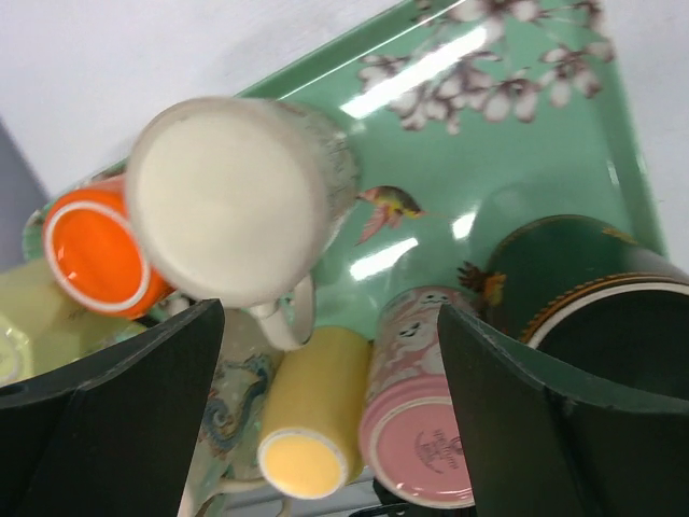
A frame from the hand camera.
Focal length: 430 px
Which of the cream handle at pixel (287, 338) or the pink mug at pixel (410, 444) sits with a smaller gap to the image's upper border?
the cream handle
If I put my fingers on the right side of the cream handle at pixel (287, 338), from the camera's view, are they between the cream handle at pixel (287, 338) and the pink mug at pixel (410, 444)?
yes
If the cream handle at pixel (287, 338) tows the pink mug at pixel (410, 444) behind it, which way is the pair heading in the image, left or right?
left
